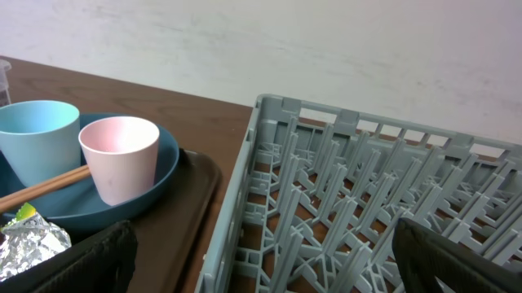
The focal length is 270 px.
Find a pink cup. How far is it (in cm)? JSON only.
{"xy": [118, 138], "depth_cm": 30.3}
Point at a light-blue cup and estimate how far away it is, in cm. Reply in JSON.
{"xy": [38, 122], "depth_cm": 29.5}
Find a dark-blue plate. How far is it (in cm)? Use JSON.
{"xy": [73, 207], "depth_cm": 28.3}
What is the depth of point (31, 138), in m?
0.247
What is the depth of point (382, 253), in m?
0.270
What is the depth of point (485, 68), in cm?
52.0
